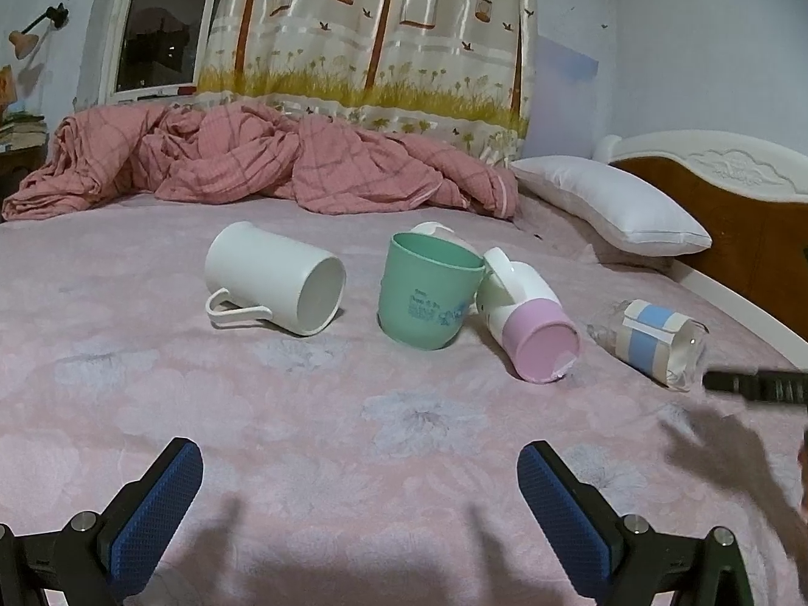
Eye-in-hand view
As for the white-and-pink mug at 532,323 and the white pillow at 611,209, the farther away is the white pillow.
Tip to tip, the white mug at 276,278 measures about 0.13 m.
Out of the crumpled pink blanket at 250,165 and the white mug at 276,278, closest to the camera is the white mug.
From the viewpoint of this photo, the green cup at 429,290 is 0.30 m away.
